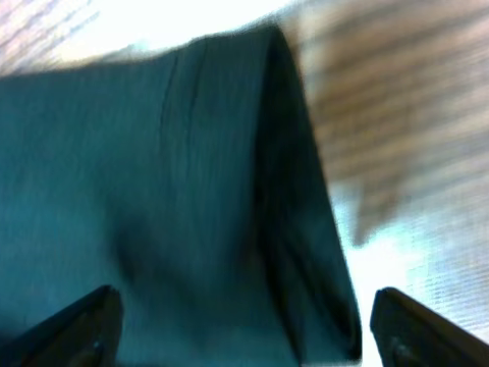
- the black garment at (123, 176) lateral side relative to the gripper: Left
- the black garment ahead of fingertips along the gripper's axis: 2.2 centimetres
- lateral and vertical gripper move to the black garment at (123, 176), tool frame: Left by 3.8 centimetres / up by 3.0 centimetres
